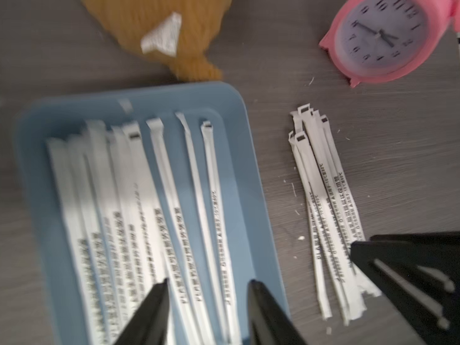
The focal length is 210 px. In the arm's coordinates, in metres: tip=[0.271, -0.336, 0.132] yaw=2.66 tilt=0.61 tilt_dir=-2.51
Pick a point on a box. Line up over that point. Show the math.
Box: at (37, 192)
Going straight down, the gripper lands at: (169, 243)
Error right in the image ≈ -0.105 m
Error up in the image ≈ 0.046 m
Image right, in the arm's axes = (cos(yaw), sin(yaw)) = (cos(2.66), sin(2.66)) = (-0.886, 0.463)
Image up, in the arm's axes = (-sin(yaw), cos(yaw)) = (-0.463, -0.886)
Move = error right × image right + error up × image up = -0.105 × (-0.886, 0.463) + 0.046 × (-0.463, -0.886) = (0.072, -0.089) m
Target = tip + move = (0.271, -0.336) + (0.072, -0.089) = (0.343, -0.425) m
Length of the move = √(0.072² + (-0.089)²) = 0.114 m
Lined up before moving (within 0.02 m)? 0.114 ≥ 0.02, so no
